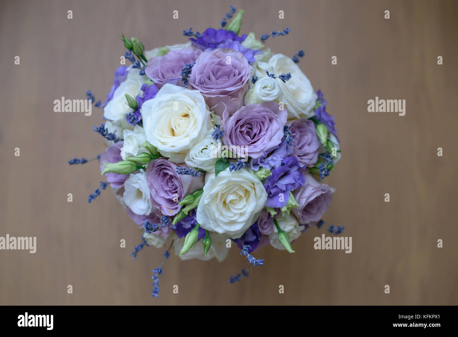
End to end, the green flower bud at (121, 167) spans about 3.5 cm.
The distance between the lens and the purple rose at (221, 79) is 40.6 cm.
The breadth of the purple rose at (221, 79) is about 6.1 cm.
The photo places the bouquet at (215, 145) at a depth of 38.9 cm.
